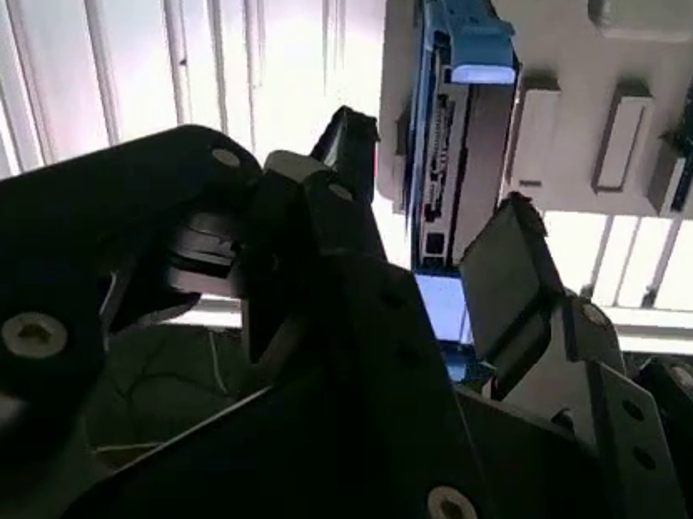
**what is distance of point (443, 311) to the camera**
21.7 cm

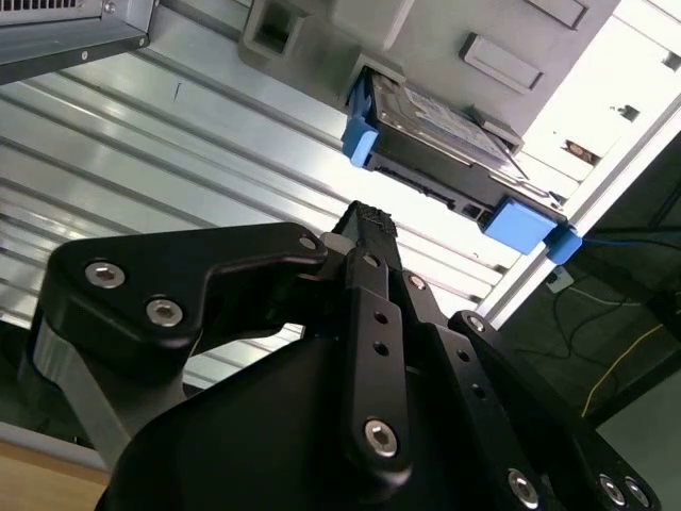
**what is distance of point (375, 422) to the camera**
6.6 cm

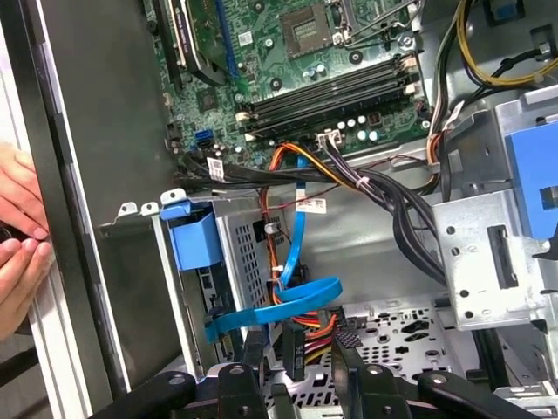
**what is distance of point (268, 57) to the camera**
32.6 cm

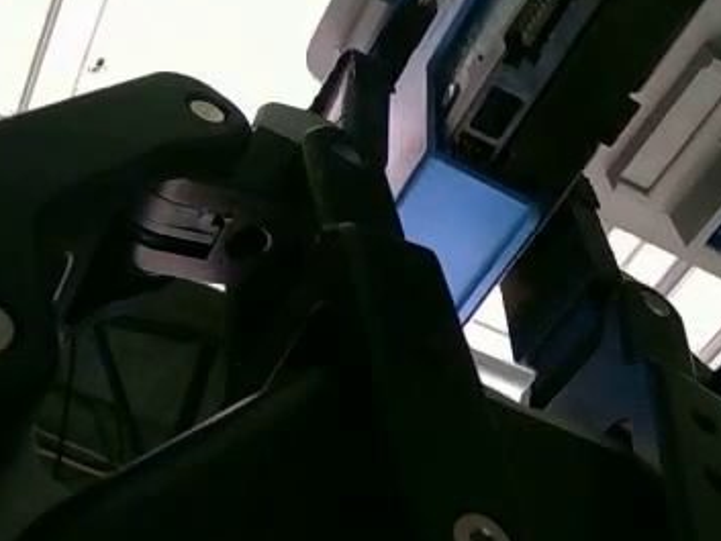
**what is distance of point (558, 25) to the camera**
11.3 cm

